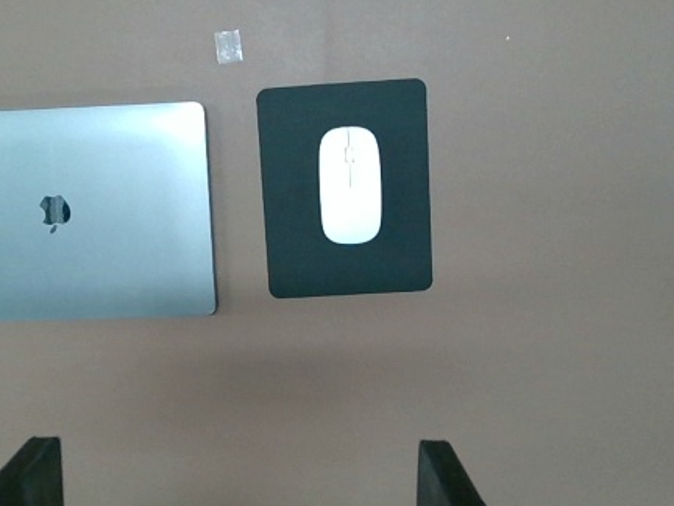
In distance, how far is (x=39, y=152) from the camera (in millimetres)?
562

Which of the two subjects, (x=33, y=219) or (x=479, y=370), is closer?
(x=33, y=219)

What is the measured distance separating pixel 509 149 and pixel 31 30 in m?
0.477

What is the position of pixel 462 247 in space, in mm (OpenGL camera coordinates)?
(122, 6, -611)

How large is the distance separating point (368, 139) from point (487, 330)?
8.87 inches

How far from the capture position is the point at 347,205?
59.6 centimetres

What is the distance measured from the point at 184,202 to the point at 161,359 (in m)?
0.167

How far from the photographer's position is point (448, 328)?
62.5 cm

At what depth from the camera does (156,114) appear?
0.563 meters

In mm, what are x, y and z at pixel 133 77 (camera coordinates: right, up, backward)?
(-197, 170, -563)

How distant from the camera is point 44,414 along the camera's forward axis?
24.31 inches

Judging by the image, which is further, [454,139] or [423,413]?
[423,413]

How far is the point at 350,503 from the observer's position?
65.2 cm

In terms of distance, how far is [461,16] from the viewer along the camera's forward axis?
57.2 cm

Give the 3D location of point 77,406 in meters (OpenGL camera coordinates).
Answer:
(-0.273, -0.162, -0.618)

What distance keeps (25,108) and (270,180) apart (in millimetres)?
252

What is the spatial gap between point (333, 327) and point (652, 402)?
33.4 centimetres

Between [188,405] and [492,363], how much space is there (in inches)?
12.39

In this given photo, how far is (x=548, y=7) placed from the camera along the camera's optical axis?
57.5cm

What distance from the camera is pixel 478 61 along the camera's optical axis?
580 mm
